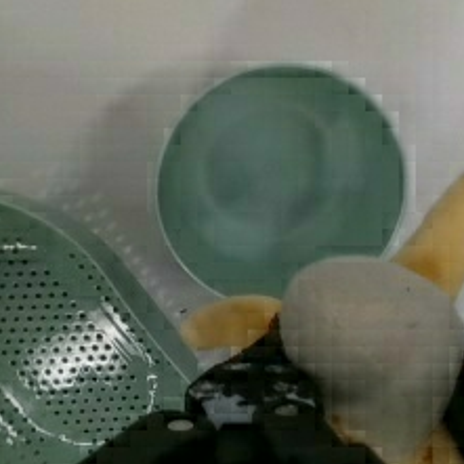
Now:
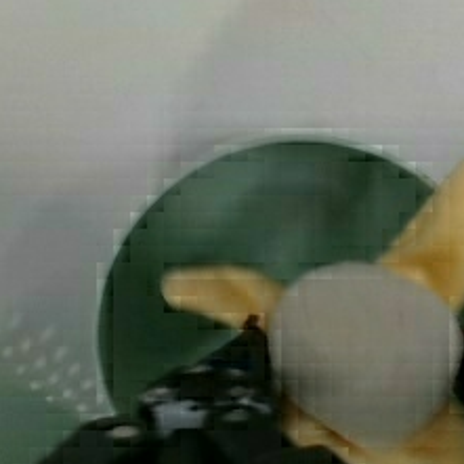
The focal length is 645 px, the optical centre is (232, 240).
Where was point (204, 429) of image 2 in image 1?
on the gripper
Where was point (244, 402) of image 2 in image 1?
on the gripper
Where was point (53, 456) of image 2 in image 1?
on the gripper
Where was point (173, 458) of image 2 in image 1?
on the gripper
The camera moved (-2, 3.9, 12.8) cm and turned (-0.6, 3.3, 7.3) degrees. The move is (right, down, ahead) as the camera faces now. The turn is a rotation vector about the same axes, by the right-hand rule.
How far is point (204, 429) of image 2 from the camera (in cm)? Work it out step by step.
Same point in image 1: it moves with the camera, so can't triangulate
Depth by eye ≈ 10.6 cm
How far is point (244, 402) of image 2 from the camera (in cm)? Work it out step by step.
Same point in image 1: it moves with the camera, so can't triangulate
Depth by eye ≈ 11.7 cm
